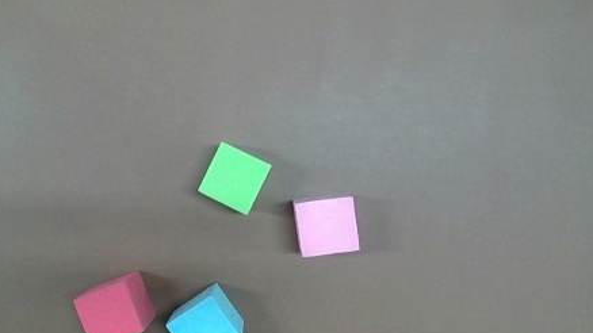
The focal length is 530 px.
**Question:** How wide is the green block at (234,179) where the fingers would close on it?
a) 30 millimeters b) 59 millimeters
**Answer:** b) 59 millimeters

